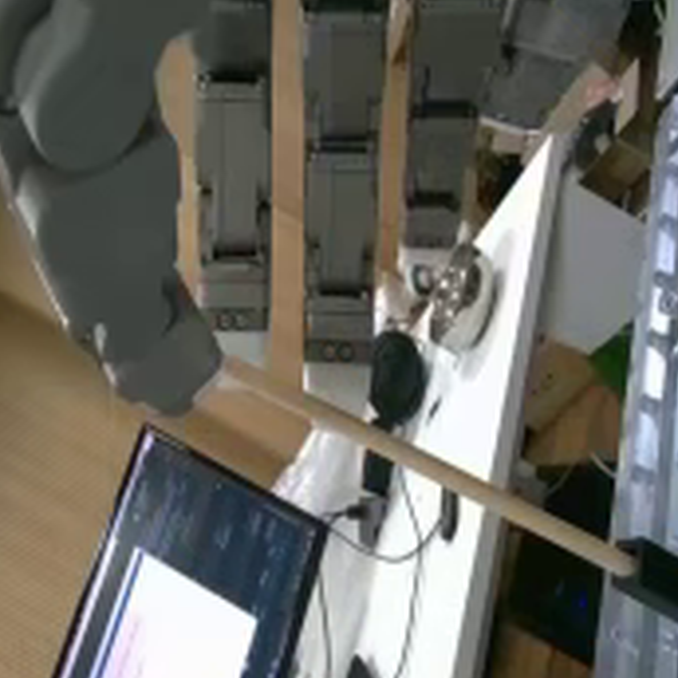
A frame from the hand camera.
Prompt: Which one is deeper in the image, the cut-off black holder at (668, 589) or the spot at pixel (404, 305)?
Response: the spot at pixel (404, 305)

Prompt: am i right that the spot at pixel (100, 443) is further from camera than the spot at pixel (581, 573)
Response: yep

Prompt: Straight-line distance, the cut-off black holder at (668, 589) to the spot at pixel (581, 573)? Round it.
Response: 72 centimetres

Prompt: Estimate the camera's range to the spot at pixel (246, 652). Round it.
Response: 79 centimetres

Prompt: Need depth of the spot at pixel (380, 620) from the camera. Round it.
Response: 72 centimetres

